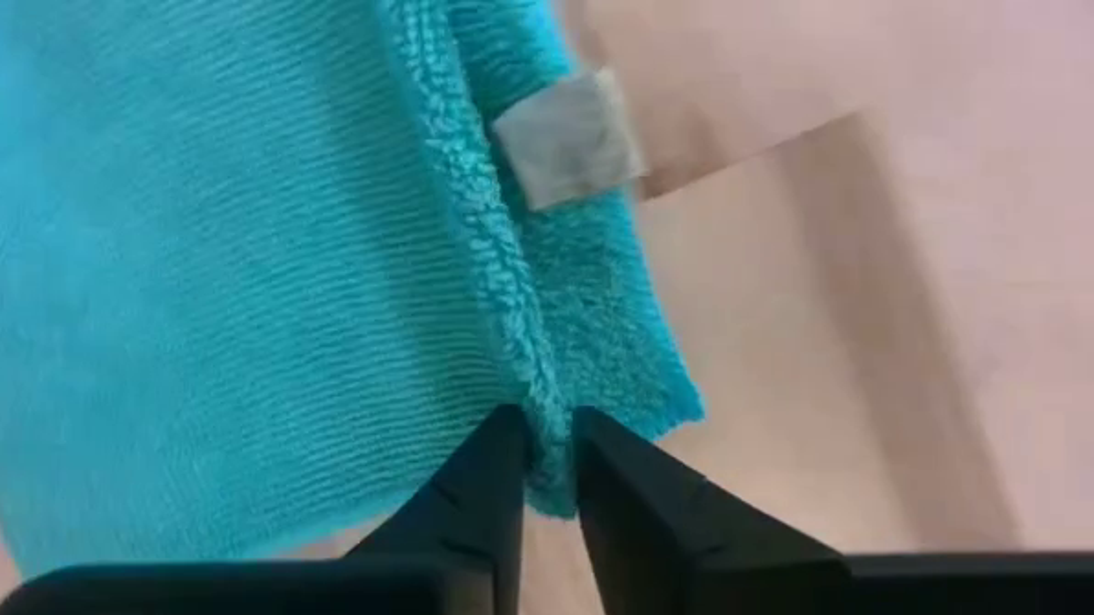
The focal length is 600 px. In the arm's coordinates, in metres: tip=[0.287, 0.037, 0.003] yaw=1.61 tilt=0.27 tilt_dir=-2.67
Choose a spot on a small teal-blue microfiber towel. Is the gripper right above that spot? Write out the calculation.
Small teal-blue microfiber towel: at (252, 283)
Going straight down, the gripper lands at: (562, 430)
Offset right in the image ≈ -0.064 m
Offset up in the image ≈ 0.026 m
Image right, in the arm's axes = (cos(yaw), sin(yaw)) = (cos(1.61), sin(1.61)) = (-0.039, 0.999)
Image up, in the arm's axes = (-sin(yaw), cos(yaw)) = (-0.999, -0.039)
Move = offset right × image right + offset up × image up = -0.064 × (-0.039, 0.999) + 0.026 × (-0.999, -0.039) = (-0.023, -0.065) m
Goal = tip + move = (0.287, 0.037) + (-0.023, -0.065) = (0.264, -0.028) m
Length of the move = √((-0.023)² + (-0.065)²) = 0.069 m
Lined up (within 0.02 m)? 0.069 ≥ 0.02, so no
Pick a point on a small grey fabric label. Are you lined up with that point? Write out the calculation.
Small grey fabric label: at (566, 134)
Going straight down, the gripper lands at: (562, 430)
Offset right in the image ≈ -0.001 m
Offset up in the image ≈ 0.053 m
Image right, in the arm's axes = (cos(yaw), sin(yaw)) = (cos(1.61), sin(1.61)) = (-0.039, 0.999)
Image up, in the arm's axes = (-sin(yaw), cos(yaw)) = (-0.999, -0.039)
Move = offset right × image right + offset up × image up = -0.001 × (-0.039, 0.999) + 0.053 × (-0.999, -0.039) = (-0.053, -0.003) m
Goal = tip + move = (0.287, 0.037) + (-0.053, -0.003) = (0.234, 0.034) m
Length of the move = √((-0.053)² + (-0.003)²) = 0.053 m
Lined up (within 0.02 m)? 0.053 ≥ 0.02, so no
